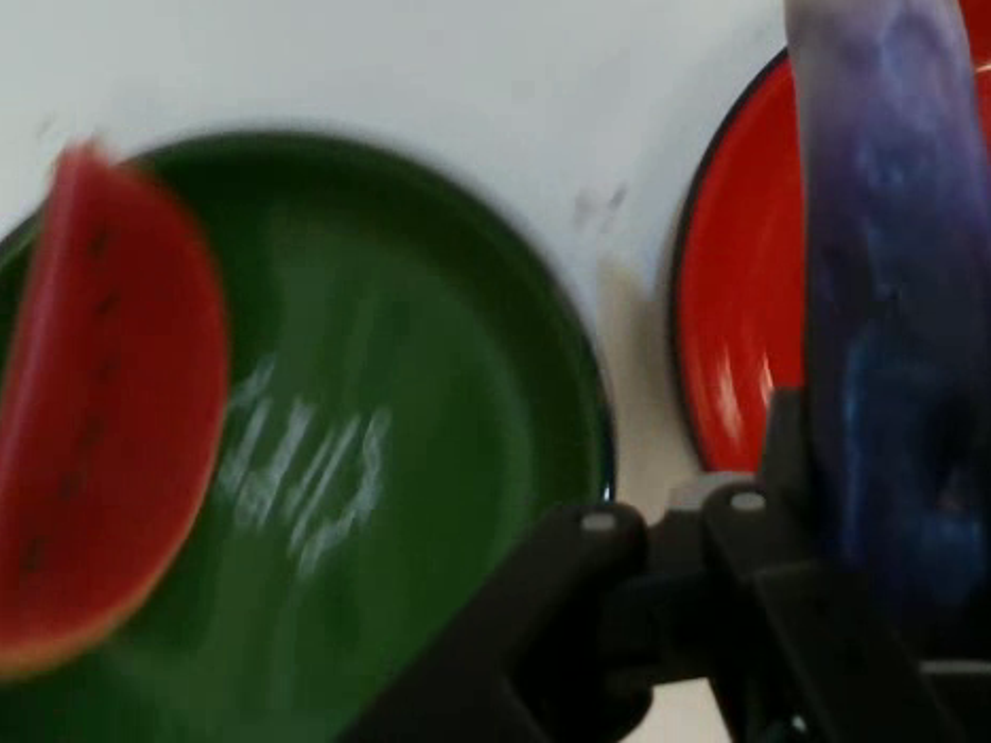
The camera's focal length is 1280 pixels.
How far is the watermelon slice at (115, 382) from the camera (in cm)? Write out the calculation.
Actual size ≈ 13.9 cm
Endpoints: (57, 664), (158, 182)
Size in pixels = sqrt((158 - 57)^2 + (664 - 182)^2) = 492 px
Depth = focal length * actual size / size in pixels = 1280 * 13.9 / 492 = 36.2 cm
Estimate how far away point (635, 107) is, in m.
0.438
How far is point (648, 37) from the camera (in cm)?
44.5
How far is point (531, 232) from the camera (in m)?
0.427
